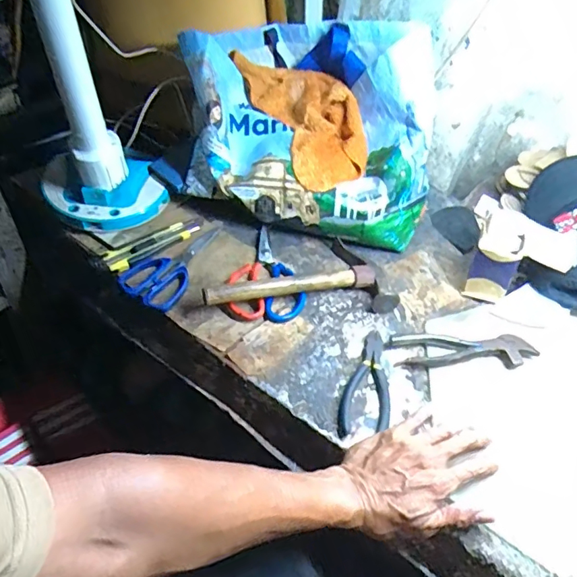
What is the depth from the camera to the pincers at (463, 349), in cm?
64.1
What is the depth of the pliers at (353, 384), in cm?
59.9
